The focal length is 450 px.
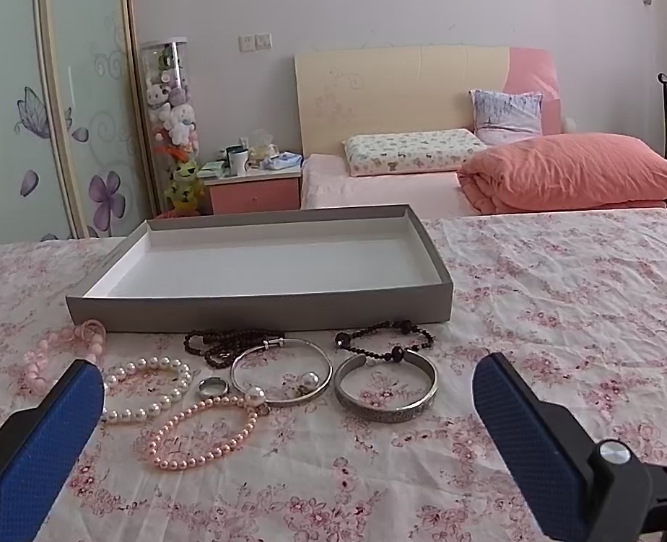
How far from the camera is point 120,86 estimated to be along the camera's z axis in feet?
6.435

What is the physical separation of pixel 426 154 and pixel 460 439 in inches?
70.84

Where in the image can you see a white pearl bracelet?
[146,388]

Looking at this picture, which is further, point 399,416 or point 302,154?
point 302,154

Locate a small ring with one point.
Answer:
(213, 385)

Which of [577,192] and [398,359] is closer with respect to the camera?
[398,359]

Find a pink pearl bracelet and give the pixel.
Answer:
(203, 432)

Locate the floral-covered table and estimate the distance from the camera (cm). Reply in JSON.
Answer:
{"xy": [577, 341], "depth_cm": 30.7}

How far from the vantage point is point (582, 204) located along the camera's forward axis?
117.3 centimetres

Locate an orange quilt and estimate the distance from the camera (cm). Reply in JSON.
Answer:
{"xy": [572, 171], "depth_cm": 117.1}

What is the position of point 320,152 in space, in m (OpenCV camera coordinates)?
(-0.062, -0.623, 2.296)

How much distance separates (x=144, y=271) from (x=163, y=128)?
189.7 cm

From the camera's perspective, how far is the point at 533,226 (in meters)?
0.527

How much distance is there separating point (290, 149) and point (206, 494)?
2297 millimetres

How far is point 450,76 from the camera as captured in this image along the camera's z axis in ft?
7.091

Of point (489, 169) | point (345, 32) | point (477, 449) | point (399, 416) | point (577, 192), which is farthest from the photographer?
point (345, 32)

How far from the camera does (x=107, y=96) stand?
1.823 meters

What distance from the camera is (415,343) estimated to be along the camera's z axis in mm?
330

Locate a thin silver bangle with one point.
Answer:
(282, 373)

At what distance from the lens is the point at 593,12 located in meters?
2.064

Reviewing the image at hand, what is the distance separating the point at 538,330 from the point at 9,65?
5.396 feet

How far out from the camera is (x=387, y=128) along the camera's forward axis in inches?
88.83

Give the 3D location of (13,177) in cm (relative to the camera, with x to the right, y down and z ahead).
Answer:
(-106.7, -29.4, 118.7)
